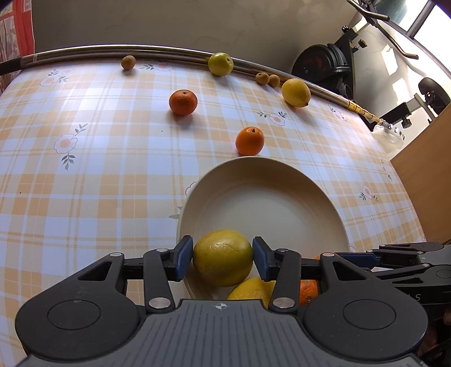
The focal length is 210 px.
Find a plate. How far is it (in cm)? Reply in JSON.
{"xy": [282, 203], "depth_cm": 24.2}
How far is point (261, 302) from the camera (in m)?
0.061
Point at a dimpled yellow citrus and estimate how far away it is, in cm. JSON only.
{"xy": [222, 257], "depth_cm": 13.0}
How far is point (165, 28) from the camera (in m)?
0.983
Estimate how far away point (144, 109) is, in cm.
25.5
